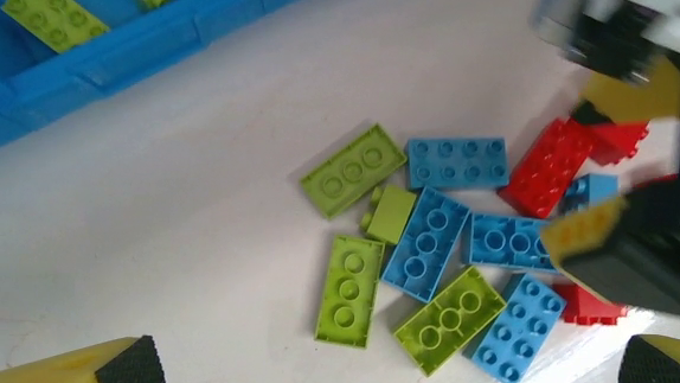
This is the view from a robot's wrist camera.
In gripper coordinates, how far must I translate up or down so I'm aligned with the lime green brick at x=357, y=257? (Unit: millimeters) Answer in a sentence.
The up/down offset of the lime green brick at x=357, y=257 from the tool axis, in the tool frame, is 90mm down.

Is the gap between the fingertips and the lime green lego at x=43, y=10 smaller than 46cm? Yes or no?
yes

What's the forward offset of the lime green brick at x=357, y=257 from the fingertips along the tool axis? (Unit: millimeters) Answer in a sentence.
Moving straight along its axis, the tool tip reaches the level of the lime green brick at x=357, y=257 after 168mm.

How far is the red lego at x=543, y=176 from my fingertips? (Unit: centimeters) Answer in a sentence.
Measured from the fingertips, the red lego at x=543, y=176 is 23.5cm away.

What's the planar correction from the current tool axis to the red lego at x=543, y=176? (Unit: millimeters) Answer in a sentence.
In the gripper frame, pointing the fingers straight at the red lego at x=543, y=176 calls for a shift of 102mm right and 52mm down.

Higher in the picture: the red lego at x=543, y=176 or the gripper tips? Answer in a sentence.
The red lego at x=543, y=176 is higher in the picture.

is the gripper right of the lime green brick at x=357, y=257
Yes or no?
yes

